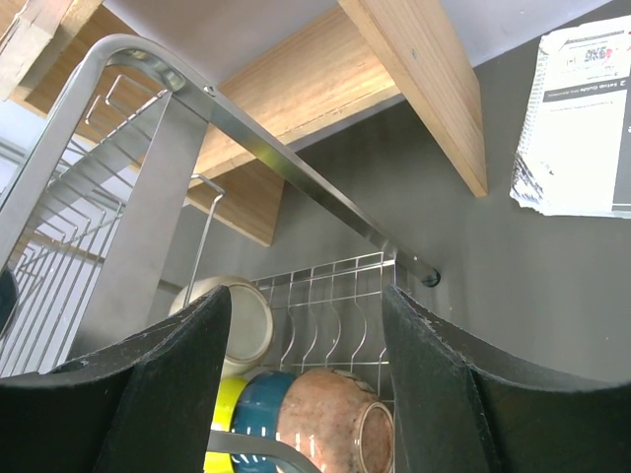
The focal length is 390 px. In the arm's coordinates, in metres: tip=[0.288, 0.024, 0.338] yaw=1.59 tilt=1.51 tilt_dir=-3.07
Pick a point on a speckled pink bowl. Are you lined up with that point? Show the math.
Speckled pink bowl: at (333, 419)
Spot straight below the gripper: (522, 420)
Gap right in the picture ≈ -0.115 m
Gap up in the picture ≈ -0.007 m
Picture right, in the arm's axes = (cos(yaw), sin(yaw)) = (cos(1.59), sin(1.59)) = (-0.019, 1.000)
Picture up, in the arm's axes = (-sin(yaw), cos(yaw)) = (-1.000, -0.019)
Move = gap right × picture right + gap up × picture up = -0.115 × (-0.019, 1.000) + (-0.007) × (-1.000, -0.019) = (0.009, -0.115) m
Goal = tip + move = (0.288, 0.024) + (0.009, -0.115) = (0.297, -0.091) m
Distance to move = √(0.009² + (-0.115)²) = 0.115 m
Lined up (within 0.02 m)? 0.115 ≥ 0.02, so no
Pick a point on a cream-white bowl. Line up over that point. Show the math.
Cream-white bowl: at (252, 320)
Spot straight below the gripper: (522, 420)
Gap right in the picture ≈ -0.277 m
Gap up in the picture ≈ 0.142 m
Picture right, in the arm's axes = (cos(yaw), sin(yaw)) = (cos(1.59), sin(1.59)) = (-0.019, 1.000)
Picture up, in the arm's axes = (-sin(yaw), cos(yaw)) = (-1.000, -0.019)
Move = gap right × picture right + gap up × picture up = -0.277 × (-0.019, 1.000) + 0.142 × (-1.000, -0.019) = (-0.137, -0.280) m
Goal = tip + move = (0.288, 0.024) + (-0.137, -0.280) = (0.151, -0.256) m
Distance to move = √((-0.137)² + (-0.280)²) = 0.312 m
Lined up already (within 0.02 m)? 0.312 ≥ 0.02, so no
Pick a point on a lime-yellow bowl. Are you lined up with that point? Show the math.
Lime-yellow bowl: at (231, 386)
Spot straight below the gripper: (522, 420)
Gap right in the picture ≈ -0.286 m
Gap up in the picture ≈ 0.055 m
Picture right, in the arm's axes = (cos(yaw), sin(yaw)) = (cos(1.59), sin(1.59)) = (-0.019, 1.000)
Picture up, in the arm's axes = (-sin(yaw), cos(yaw)) = (-1.000, -0.019)
Move = gap right × picture right + gap up × picture up = -0.286 × (-0.019, 1.000) + 0.055 × (-1.000, -0.019) = (-0.050, -0.287) m
Goal = tip + move = (0.288, 0.024) + (-0.050, -0.287) = (0.238, -0.263) m
Distance to move = √((-0.050)² + (-0.287)²) = 0.291 m
Lined up (within 0.02 m)? 0.291 ≥ 0.02, so no
